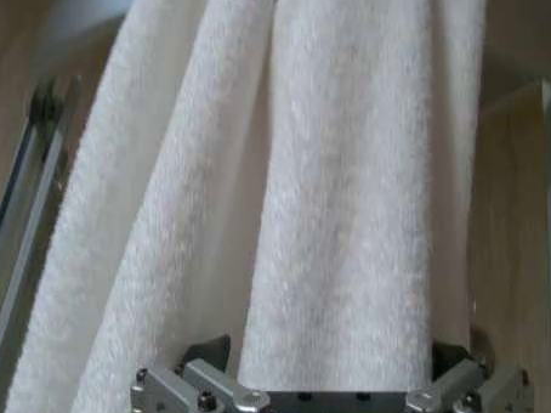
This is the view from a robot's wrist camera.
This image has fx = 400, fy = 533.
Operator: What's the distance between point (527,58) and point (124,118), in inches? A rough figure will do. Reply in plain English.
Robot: From point (527,58) to point (124,118) it is 11 inches.
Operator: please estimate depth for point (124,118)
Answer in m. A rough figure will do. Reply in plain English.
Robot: The camera is separated from point (124,118) by 0.21 meters.
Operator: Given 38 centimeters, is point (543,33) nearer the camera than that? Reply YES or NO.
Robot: YES.
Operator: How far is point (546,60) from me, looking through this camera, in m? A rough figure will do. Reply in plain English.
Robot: The camera is separated from point (546,60) by 0.28 meters.
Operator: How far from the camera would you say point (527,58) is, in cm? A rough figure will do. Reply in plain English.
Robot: Point (527,58) lies at roughly 28 centimeters from the camera.
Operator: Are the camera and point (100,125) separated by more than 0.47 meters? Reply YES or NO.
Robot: NO.
